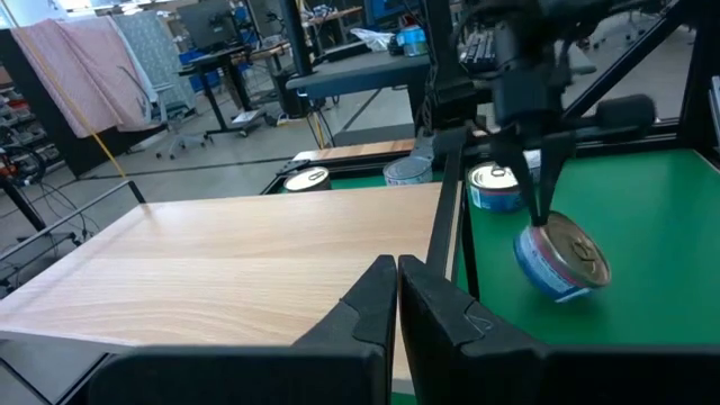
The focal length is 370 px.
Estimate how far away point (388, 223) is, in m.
0.29
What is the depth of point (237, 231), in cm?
33.2
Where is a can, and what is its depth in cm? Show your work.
Location: (563, 261)
Edges: (540, 225), (582, 295)
Size in pixels = sqrt((582 - 540)^2 + (295 - 225)^2) = 82 px
Physical size: about 7.2 cm
Depth = focal length * physical size / size in pixels = 370 * 7.2 / 82 = 32.5 cm
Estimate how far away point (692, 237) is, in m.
0.39
